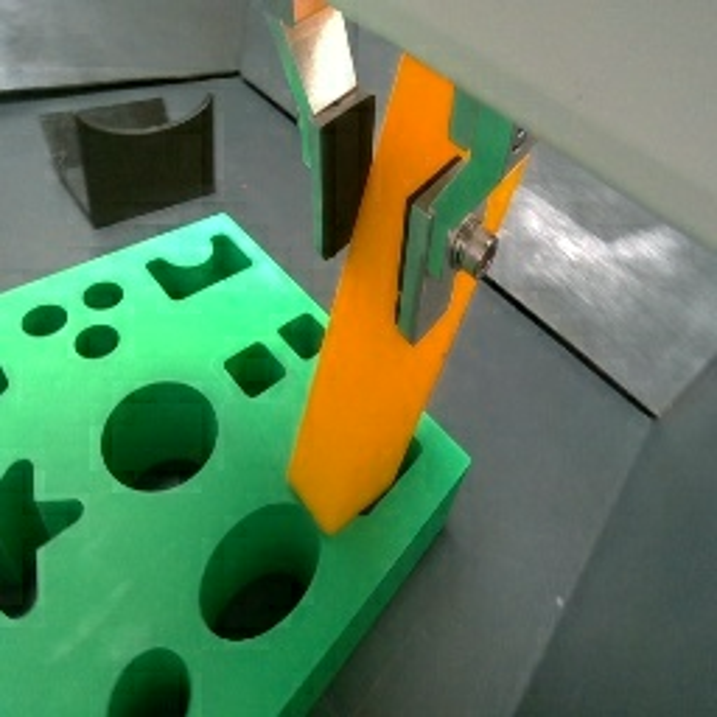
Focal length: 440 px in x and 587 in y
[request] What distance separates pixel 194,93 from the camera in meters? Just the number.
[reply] 0.595
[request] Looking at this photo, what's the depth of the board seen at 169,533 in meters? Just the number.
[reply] 0.184
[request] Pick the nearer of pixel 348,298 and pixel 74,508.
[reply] pixel 348,298
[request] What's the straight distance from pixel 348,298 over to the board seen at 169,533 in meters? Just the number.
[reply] 0.107
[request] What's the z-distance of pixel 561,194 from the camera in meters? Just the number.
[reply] 0.431
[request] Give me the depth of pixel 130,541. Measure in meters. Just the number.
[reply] 0.179
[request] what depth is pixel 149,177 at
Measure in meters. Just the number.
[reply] 0.396
